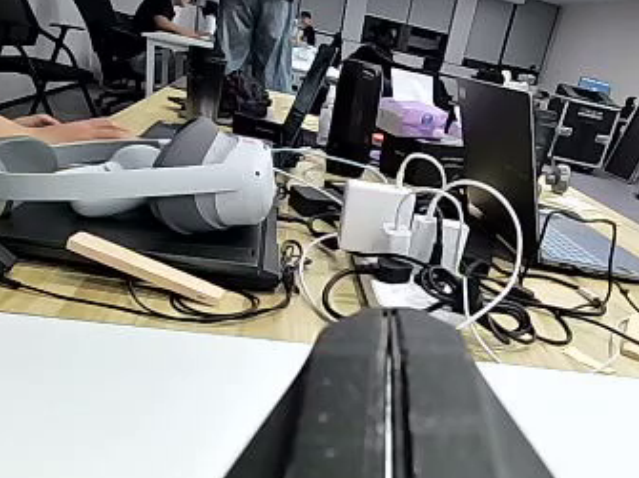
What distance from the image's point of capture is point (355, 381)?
0.235ft

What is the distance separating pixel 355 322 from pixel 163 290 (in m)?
0.480

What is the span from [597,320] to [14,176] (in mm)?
640

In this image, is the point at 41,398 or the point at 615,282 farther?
the point at 615,282

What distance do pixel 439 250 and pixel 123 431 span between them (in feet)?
1.166

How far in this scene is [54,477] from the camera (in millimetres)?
307

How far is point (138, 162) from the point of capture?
2.210 feet

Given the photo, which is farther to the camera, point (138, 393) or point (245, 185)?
point (245, 185)

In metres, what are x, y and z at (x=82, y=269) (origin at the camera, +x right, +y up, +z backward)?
(-0.213, -0.030, -0.559)

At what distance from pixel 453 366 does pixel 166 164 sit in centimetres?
56.0

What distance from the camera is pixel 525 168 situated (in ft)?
2.599

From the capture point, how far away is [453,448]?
0.196 ft

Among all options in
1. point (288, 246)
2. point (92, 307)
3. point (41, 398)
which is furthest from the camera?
point (288, 246)

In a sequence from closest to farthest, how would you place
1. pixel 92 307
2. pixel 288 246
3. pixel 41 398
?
pixel 41 398 → pixel 92 307 → pixel 288 246

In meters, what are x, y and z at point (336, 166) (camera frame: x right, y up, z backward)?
(0.039, 0.149, -1.232)

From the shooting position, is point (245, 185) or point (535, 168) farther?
point (535, 168)

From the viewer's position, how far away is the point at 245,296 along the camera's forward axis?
1.829 ft

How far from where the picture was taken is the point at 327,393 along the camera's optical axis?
0.228 ft

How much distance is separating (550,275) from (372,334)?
30.64 inches

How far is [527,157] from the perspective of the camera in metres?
0.786

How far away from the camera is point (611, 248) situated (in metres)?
0.961

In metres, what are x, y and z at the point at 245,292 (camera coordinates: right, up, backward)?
(-0.071, -0.052, -0.565)

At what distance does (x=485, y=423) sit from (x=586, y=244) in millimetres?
1012
